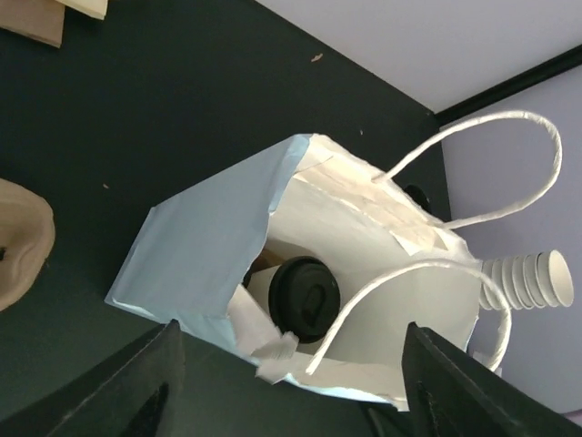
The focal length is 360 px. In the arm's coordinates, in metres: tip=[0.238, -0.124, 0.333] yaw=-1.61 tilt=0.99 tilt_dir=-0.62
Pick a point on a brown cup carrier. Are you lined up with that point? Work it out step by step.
Brown cup carrier: at (27, 227)
Spot straight below the gripper: (78, 339)
Gap right in the image ≈ -0.061 m
Gap up in the image ≈ 0.090 m
Image right, in the arm's axes = (cos(yaw), sin(yaw)) = (cos(-1.61), sin(-1.61)) = (-0.039, -0.999)
Image up, in the arm's axes = (-sin(yaw), cos(yaw)) = (0.999, -0.039)
Move = gap right · image right + gap up · image up = -0.061 · (-0.039, -0.999) + 0.090 · (0.999, -0.039) = (0.092, 0.057) m
Target = tip + move = (0.238, -0.124) + (0.092, 0.057) = (0.330, -0.067) m
Distance to move = √(0.092² + 0.057²) = 0.108 m
Lined up (within 0.02 m)? 0.108 ≥ 0.02, so no
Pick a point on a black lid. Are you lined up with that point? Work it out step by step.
Black lid: at (304, 290)
Spot straight below the gripper: (78, 339)
Gap right in the image ≈ 0.170 m
Gap up in the image ≈ 0.049 m
Image right, in the arm's axes = (cos(yaw), sin(yaw)) = (cos(-1.61), sin(-1.61)) = (-0.039, -0.999)
Image up, in the arm's axes = (-sin(yaw), cos(yaw)) = (0.999, -0.039)
Move = gap right · image right + gap up · image up = 0.170 · (-0.039, -0.999) + 0.049 · (0.999, -0.039) = (0.042, -0.172) m
Target = tip + move = (0.238, -0.124) + (0.042, -0.172) = (0.280, -0.296) m
Distance to move = √(0.042² + (-0.172)²) = 0.177 m
Lined up (within 0.02 m)? 0.177 ≥ 0.02, so no
